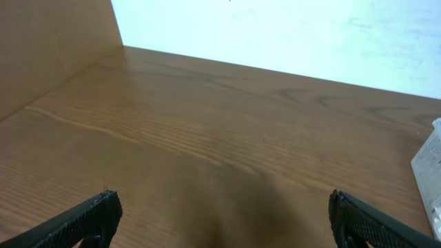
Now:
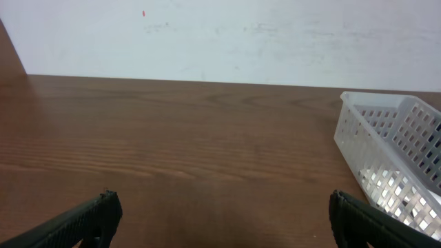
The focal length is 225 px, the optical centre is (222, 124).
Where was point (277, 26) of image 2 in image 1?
[372, 22]
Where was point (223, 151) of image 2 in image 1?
[289, 153]
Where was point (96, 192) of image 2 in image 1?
[177, 171]
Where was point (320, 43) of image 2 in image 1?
[423, 46]
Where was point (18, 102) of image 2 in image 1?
[117, 74]
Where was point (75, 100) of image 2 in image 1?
[160, 77]
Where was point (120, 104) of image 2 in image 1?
[198, 86]
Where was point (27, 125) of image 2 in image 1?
[125, 97]
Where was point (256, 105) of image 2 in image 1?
[329, 106]
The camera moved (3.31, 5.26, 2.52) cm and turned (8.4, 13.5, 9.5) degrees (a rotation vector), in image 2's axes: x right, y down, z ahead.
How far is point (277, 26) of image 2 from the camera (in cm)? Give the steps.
Match in image 1: (372, 22)
Lens distortion: small
With the camera's turn undone = (372, 22) rotated by (-8.4, -13.5, -9.5) degrees = (286, 52)
Disparity in y = 52 - 26 = 26 px
Pixels from centre = 52 - 124 = -72 px
Depth = (focal length * move down - pixels from centre * move ahead) / disparity = (225 * 5.26 - (-72) * 2.52) / 26 = (1183.5 - (-181.44)) / 26 = 1364.94 / 26 = 52.5 cm
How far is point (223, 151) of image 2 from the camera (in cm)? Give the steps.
Match in image 1: (289, 153)
Lens distortion: small
With the camera's turn undone = (289, 153) rotated by (-8.4, -13.5, -9.5) degrees = (242, 178)
Disparity in y = 178 - 151 = 27 px
Pixels from centre = 178 - 124 = 54 px
Depth = (focal length * move down - pixels from centre * move ahead) / disparity = (225 * 5.26 - 54 * 2.52) / 27 = (1183.5 - 136.08) / 27 = 1047.42 / 27 = 38.8 cm
